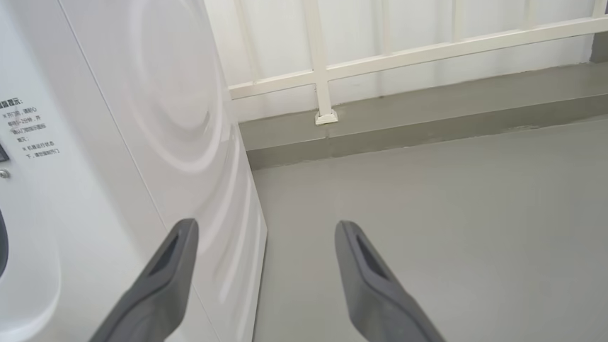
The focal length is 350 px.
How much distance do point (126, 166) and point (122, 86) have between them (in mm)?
71

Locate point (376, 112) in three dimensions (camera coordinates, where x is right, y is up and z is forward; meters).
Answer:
(0.221, 0.184, 1.128)

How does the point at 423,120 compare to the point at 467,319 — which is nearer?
the point at 467,319

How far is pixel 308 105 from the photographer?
1.167 metres

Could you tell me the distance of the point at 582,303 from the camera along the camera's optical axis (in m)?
0.556

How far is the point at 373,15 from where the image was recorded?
1.003m

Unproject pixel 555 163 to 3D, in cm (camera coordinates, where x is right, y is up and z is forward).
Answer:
(56.7, 1.6, 86.1)

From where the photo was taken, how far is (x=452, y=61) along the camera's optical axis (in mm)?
1144

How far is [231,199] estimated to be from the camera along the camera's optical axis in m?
0.559

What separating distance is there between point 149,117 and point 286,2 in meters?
0.780

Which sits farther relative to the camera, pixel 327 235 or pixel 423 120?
pixel 423 120

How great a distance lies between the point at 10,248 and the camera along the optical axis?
12.19 inches

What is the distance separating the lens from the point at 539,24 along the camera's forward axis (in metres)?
1.002

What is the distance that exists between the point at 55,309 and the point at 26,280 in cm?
4.7

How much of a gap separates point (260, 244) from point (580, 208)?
621 millimetres

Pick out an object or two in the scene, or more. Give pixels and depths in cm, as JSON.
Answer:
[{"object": "white railing", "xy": [442, 46], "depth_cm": 100.0}]

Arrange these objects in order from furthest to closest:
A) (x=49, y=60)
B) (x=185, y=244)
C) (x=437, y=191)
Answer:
(x=437, y=191), (x=49, y=60), (x=185, y=244)

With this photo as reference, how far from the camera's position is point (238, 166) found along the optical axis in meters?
0.635
